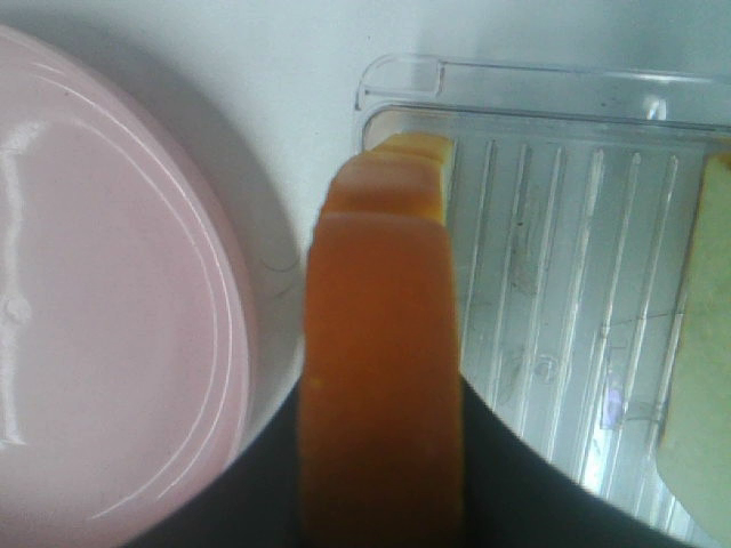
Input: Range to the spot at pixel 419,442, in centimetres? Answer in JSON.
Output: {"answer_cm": 6.5}
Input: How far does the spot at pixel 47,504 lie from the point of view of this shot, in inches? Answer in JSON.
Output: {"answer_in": 9.5}
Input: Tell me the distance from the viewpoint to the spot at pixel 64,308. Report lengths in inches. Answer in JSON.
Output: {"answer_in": 8.7}
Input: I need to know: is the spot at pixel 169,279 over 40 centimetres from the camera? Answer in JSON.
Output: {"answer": false}
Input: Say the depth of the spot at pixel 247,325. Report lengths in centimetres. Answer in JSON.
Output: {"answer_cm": 20.0}
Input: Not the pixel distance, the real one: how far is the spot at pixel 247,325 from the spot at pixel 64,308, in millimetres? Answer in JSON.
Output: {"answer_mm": 76}
